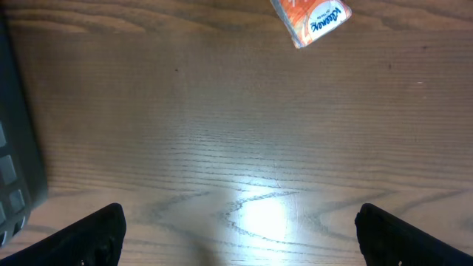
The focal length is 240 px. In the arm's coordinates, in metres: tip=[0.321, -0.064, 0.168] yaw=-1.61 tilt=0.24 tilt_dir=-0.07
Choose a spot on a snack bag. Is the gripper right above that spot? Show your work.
Snack bag: pixel (311, 17)
Spot straight below the gripper: (236, 129)
Gap right in the picture ≈ 0.066 m
Gap up in the picture ≈ 0.110 m
Picture right, in the arm's axes = (cos(yaw), sin(yaw)) = (cos(-1.61), sin(-1.61)) = (-0.039, -0.999)
Picture up, in the arm's axes = (-sin(yaw), cos(yaw)) = (0.999, -0.039)
Move = gap right × picture right + gap up × picture up = 0.066 × (-0.039, -0.999) + 0.110 × (0.999, -0.039) = (0.107, -0.070) m
New position = tip + move = (0.321, -0.064) + (0.107, -0.070) = (0.428, -0.134) m
Distance to move = √(0.107² + (-0.070)²) = 0.128 m
Lined up (within 0.02 m)? 0.128 ≥ 0.02, so no
